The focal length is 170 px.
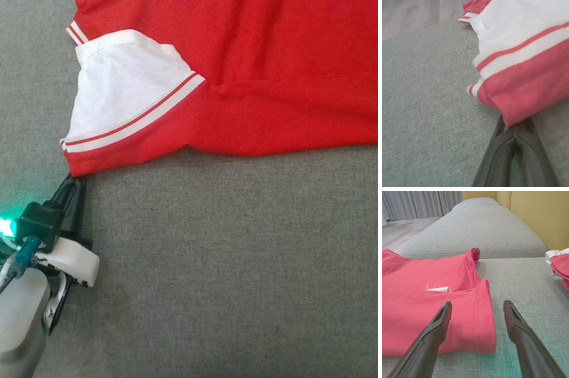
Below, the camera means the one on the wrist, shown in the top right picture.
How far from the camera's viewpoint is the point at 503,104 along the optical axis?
0.269ft

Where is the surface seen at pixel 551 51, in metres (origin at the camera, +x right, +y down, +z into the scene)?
(0.040, -0.022, 0.086)

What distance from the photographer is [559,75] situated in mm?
85

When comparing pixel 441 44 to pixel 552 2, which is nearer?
pixel 552 2

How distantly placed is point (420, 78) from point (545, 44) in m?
0.110

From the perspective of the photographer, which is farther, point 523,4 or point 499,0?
point 499,0

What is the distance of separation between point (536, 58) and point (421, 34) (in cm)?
19.7

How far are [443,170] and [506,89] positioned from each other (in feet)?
0.174

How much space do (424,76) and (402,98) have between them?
0.083 feet

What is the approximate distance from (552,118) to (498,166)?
1.79 inches

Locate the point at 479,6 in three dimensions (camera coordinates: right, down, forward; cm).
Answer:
(0.5, -10.2, 20.7)

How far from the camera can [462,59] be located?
0.526 feet

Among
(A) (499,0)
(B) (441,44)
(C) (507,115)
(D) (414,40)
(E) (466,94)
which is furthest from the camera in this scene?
(D) (414,40)

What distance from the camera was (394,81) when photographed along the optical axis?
0.558ft

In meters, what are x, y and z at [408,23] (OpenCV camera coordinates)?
(-0.498, -0.535, 1.452)

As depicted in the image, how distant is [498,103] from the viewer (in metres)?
0.083

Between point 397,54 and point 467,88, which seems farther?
point 397,54

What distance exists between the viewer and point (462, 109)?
118mm

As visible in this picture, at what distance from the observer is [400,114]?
0.442ft

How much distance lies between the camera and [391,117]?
0.444 feet

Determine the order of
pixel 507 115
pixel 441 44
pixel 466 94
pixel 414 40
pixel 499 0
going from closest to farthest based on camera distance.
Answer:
pixel 507 115 → pixel 466 94 → pixel 499 0 → pixel 441 44 → pixel 414 40

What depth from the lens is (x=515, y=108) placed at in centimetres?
8.1

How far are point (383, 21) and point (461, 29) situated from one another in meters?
1.718
